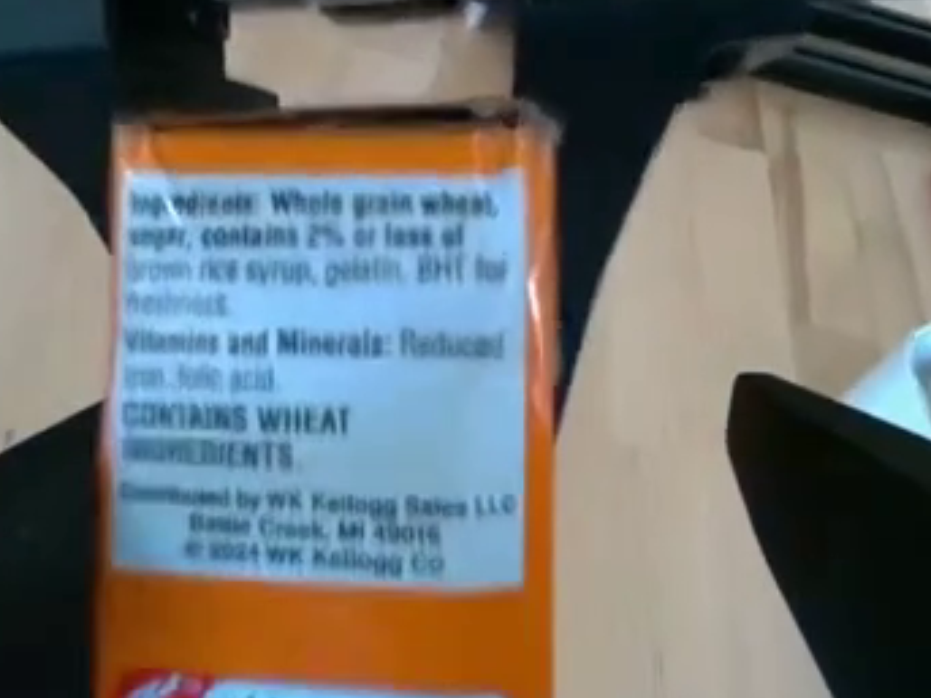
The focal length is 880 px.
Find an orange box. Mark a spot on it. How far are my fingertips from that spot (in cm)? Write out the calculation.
Where the fingertips would meet: pixel (473, 413), depth ≈ 10.9 cm
Orange box: pixel (329, 419), depth ≈ 7.6 cm
Ahead = object depth - fingertip depth = 7.6 - 10.9 = -3.3 cm
Right of the fingertips ≈ -1.6 cm
Down from the fingertips ≈ -0.5 cm
Straight-line distance = √(ahead² + right² + down²) = √((-3.3)² + (-1.6)² + (-0.5)²) = 3.7 cm
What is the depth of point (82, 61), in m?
0.101
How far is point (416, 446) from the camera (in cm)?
7.5
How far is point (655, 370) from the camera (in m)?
0.395
